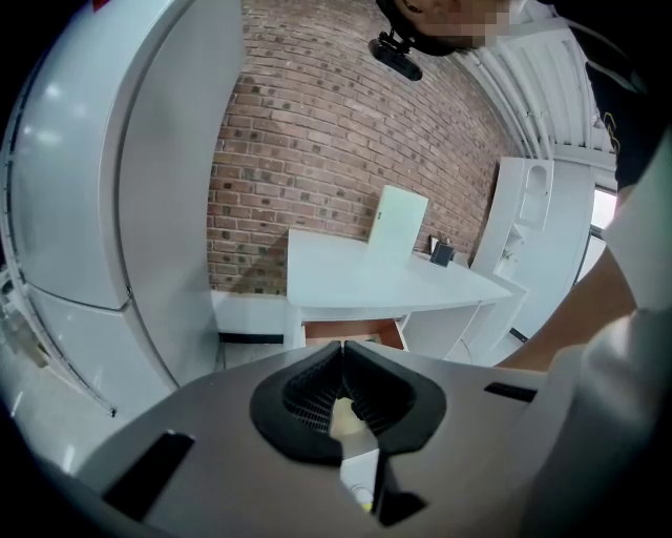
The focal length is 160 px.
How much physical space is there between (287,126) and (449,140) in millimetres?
1081

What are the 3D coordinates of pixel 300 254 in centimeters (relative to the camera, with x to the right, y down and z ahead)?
(-10.7, -3.1, 45.0)

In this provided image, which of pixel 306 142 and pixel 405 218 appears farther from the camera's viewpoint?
pixel 405 218

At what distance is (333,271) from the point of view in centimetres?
39.4

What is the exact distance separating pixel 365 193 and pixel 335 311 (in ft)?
2.295

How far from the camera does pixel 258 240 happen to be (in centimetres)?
72.3

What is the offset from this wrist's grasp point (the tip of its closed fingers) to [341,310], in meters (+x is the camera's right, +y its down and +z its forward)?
(0.000, 0.040, 0.210)

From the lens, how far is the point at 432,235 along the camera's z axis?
1.086 m

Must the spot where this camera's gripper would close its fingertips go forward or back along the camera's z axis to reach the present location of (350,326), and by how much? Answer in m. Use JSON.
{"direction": "forward", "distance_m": 0.322}

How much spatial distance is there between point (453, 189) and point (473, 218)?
1.498ft

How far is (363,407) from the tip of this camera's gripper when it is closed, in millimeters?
48

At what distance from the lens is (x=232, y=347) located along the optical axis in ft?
2.691

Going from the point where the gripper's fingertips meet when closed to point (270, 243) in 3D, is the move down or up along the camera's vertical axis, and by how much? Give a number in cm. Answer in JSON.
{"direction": "up", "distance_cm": 16.3}

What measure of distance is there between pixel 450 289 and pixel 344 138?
0.814 metres

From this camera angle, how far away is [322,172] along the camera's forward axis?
2.278 feet

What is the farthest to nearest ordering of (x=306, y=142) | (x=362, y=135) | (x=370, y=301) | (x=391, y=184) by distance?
(x=391, y=184) > (x=362, y=135) > (x=306, y=142) > (x=370, y=301)

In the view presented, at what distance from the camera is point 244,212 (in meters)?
0.652

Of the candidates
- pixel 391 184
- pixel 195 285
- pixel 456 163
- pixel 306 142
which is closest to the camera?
pixel 195 285

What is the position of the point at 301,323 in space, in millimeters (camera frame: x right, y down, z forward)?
(-78, 126, 330)

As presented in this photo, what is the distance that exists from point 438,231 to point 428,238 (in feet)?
0.364

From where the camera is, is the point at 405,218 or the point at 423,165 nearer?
the point at 405,218

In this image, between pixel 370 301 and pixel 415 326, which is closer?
pixel 370 301

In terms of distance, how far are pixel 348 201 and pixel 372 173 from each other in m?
0.202

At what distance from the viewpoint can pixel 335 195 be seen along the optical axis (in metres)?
0.761

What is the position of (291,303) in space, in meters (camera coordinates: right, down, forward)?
(-0.075, 0.061, 0.248)

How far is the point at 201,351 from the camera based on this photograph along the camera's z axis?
0.504 m

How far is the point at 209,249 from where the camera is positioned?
2.144 ft
